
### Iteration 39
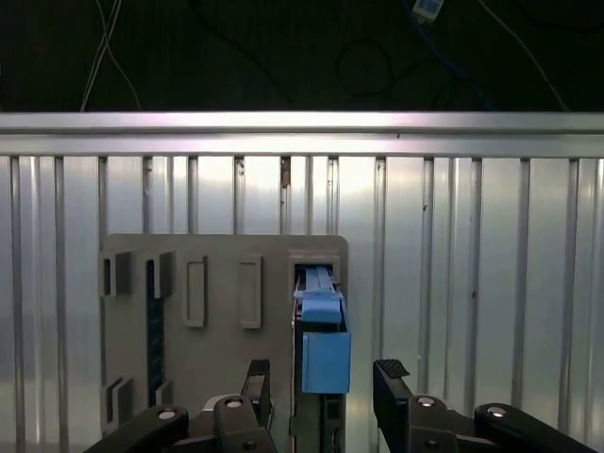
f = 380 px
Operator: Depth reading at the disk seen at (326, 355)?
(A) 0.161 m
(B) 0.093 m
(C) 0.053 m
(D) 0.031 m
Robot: A
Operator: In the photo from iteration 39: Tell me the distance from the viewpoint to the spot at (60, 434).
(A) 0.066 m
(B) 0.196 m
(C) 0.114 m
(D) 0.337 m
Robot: D
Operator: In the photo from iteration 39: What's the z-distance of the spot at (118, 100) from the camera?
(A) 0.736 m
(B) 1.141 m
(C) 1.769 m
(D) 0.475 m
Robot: B

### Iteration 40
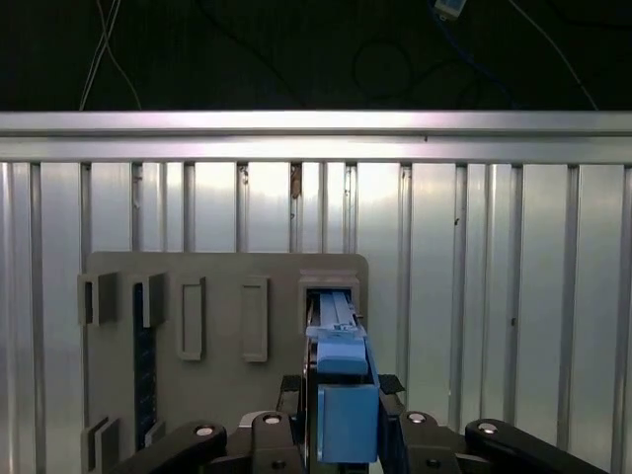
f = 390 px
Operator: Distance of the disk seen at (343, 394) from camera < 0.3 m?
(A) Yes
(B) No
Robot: A
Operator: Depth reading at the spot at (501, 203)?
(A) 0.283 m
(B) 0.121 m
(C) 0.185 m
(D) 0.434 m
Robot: A
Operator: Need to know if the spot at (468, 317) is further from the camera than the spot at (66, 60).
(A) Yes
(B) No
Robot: B

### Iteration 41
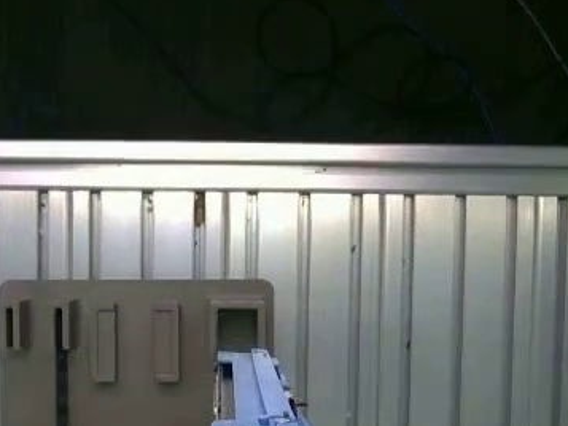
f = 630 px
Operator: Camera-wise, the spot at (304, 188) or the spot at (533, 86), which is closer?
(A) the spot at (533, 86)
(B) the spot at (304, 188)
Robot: B
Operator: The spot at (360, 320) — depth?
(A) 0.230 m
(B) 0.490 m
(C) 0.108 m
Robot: B
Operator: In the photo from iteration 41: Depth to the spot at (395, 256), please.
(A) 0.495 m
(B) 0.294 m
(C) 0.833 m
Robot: A
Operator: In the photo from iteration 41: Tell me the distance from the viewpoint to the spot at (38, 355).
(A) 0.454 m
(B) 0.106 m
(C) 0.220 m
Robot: A
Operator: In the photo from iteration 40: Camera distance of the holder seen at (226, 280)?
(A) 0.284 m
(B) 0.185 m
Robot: A
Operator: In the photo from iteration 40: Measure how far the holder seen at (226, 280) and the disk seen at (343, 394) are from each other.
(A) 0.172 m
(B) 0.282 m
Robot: A
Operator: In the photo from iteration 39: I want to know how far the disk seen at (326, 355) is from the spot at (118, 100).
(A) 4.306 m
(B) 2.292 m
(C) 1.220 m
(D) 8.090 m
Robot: C
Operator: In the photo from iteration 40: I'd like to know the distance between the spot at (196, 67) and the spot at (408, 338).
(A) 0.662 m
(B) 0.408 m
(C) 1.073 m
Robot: C
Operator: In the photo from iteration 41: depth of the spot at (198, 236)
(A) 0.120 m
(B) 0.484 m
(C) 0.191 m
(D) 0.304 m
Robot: B
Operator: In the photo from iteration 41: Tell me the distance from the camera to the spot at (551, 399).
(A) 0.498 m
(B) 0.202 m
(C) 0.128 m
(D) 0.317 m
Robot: A
